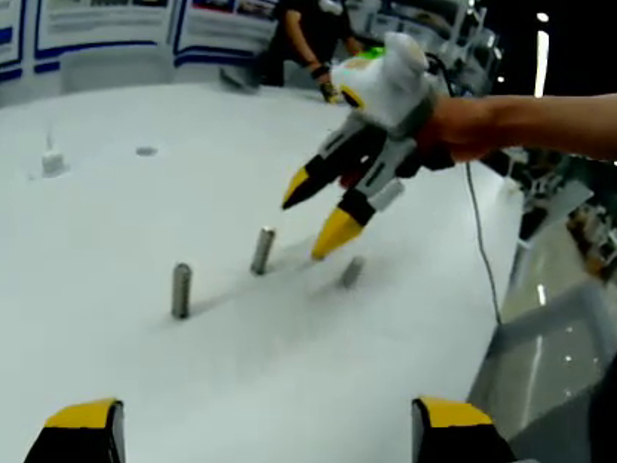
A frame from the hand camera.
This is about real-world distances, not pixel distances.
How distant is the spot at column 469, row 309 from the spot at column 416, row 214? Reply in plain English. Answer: Measured point to point, the spot at column 416, row 214 and the spot at column 469, row 309 are 0.24 m apart.
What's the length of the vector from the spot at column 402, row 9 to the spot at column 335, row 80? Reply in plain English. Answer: The Euclidean distance from the spot at column 402, row 9 to the spot at column 335, row 80 measures 3.99 m.
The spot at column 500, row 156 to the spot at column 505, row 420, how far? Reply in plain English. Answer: As the crow flies, the spot at column 500, row 156 to the spot at column 505, row 420 is 5.69 m.
